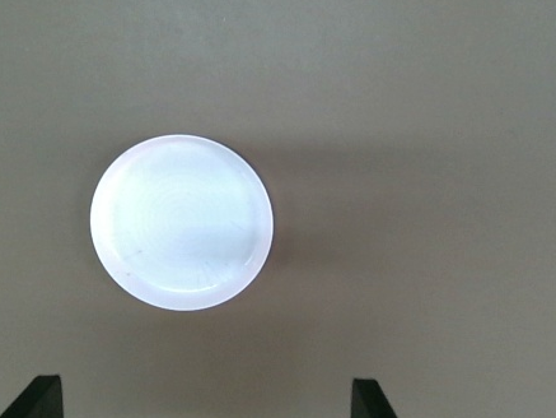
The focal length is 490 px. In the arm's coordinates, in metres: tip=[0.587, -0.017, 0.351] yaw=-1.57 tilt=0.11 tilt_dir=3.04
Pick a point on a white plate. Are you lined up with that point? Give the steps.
White plate: at (182, 222)
Where the gripper would land: (233, 191)
Offset right in the image ≈ -0.054 m
Offset up in the image ≈ -0.032 m
Image right, in the arm's axes = (cos(yaw), sin(yaw)) = (cos(-1.57), sin(-1.57)) = (0.001, -1.000)
Image up, in the arm's axes = (-sin(yaw), cos(yaw)) = (1.000, 0.001)
Move = offset right * image right + offset up * image up = -0.054 * (0.001, -1.000) + (-0.032) * (1.000, 0.001) = (-0.032, 0.054) m
Goal = tip + move = (0.587, -0.017) + (-0.032, 0.054) = (0.555, 0.037) m
Length of the move = sqrt((-0.032)^2 + 0.054^2) = 0.063 m
Lined up (within 0.02 m)? 0.063 >= 0.02, so no
